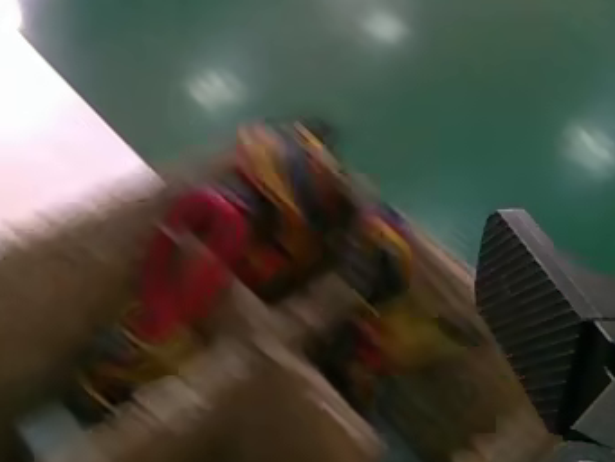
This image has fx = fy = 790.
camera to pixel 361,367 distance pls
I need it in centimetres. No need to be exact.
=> About 42 centimetres
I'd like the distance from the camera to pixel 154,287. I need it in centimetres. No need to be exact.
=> About 42 centimetres
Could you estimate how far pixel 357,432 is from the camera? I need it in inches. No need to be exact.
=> About 14 inches
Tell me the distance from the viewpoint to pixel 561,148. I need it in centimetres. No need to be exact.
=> About 229 centimetres
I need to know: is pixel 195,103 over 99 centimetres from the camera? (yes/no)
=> Yes
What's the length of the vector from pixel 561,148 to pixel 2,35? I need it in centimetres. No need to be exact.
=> About 172 centimetres
